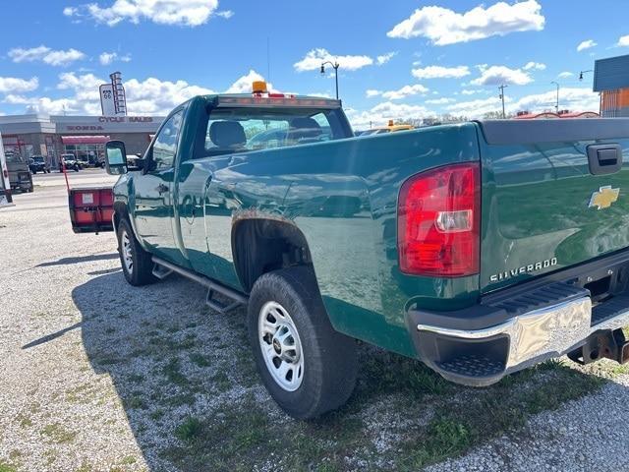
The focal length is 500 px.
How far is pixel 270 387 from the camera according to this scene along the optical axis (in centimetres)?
315

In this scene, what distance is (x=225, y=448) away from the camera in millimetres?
2771

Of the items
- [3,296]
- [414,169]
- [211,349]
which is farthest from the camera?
[3,296]

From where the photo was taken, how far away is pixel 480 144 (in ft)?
6.49

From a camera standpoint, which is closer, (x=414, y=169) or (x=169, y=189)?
(x=414, y=169)

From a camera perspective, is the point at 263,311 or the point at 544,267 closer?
the point at 544,267

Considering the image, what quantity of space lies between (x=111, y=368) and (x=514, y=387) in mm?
2958

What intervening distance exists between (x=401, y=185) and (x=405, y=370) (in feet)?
5.93

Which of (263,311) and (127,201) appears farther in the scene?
(127,201)

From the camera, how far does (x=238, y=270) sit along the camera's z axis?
11.4 ft

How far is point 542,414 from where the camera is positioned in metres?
2.89

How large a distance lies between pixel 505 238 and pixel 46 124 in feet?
217

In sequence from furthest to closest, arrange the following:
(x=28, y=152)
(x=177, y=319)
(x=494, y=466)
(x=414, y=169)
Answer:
1. (x=28, y=152)
2. (x=177, y=319)
3. (x=494, y=466)
4. (x=414, y=169)

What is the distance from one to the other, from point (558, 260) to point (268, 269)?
1880 millimetres

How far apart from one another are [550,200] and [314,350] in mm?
1377

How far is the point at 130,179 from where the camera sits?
5.49 meters

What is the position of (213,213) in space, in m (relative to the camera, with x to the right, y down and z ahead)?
(-0.71, -0.16, 3.53)

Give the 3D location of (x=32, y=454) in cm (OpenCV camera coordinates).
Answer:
(-161, 125, 287)

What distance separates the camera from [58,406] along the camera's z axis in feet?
11.2

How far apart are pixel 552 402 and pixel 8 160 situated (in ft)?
99.5

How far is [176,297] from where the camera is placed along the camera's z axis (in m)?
5.65

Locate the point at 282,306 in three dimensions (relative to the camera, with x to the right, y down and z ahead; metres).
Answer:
(-0.18, 0.40, 2.87)

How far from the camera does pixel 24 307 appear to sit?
5.75 metres
